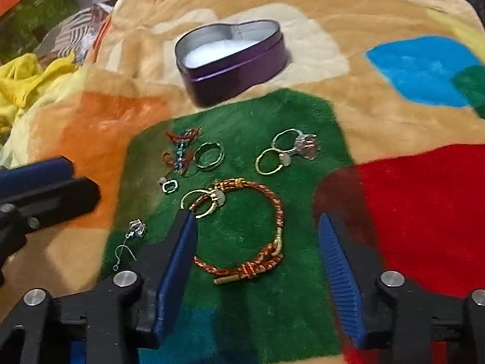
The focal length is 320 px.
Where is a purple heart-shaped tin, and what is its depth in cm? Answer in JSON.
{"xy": [231, 58], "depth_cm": 23.3}
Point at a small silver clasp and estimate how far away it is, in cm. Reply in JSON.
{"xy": [169, 185], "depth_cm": 19.6}
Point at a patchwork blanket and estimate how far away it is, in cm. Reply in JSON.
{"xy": [442, 221], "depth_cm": 13.2}
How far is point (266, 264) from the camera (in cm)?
14.1
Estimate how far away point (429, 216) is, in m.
0.137
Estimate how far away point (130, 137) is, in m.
0.223
